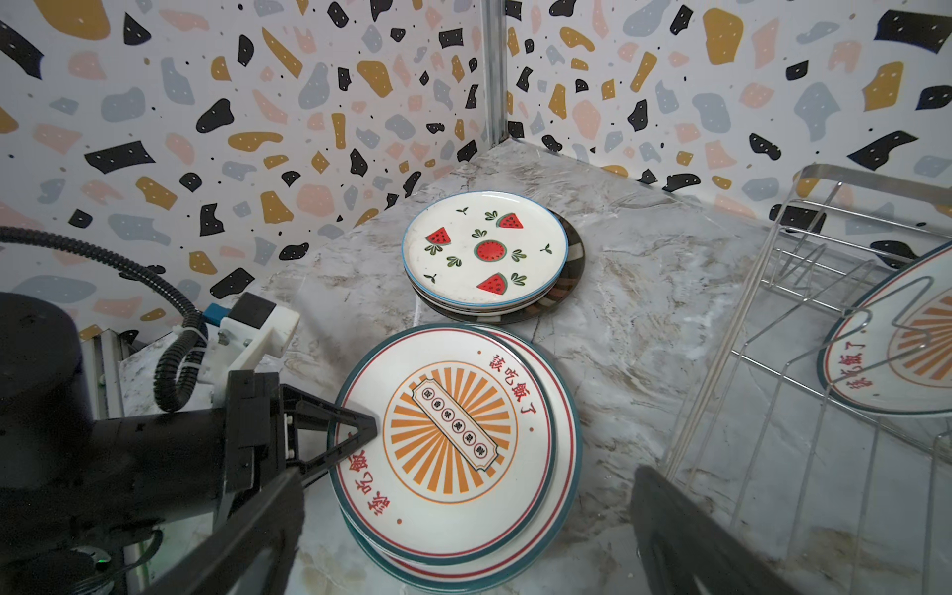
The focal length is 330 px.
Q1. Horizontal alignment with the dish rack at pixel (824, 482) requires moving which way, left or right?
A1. Right.

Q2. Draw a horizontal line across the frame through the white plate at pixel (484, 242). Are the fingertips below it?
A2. Yes.

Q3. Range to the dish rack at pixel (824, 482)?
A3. 25.5 cm.

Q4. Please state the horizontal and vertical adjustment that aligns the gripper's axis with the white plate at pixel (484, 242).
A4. Right by 1.6 cm, down by 4.7 cm.

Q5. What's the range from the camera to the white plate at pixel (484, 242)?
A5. 43.0 cm.

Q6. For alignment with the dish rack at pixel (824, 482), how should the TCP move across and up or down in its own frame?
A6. Right by 27.2 cm, down by 14.5 cm.

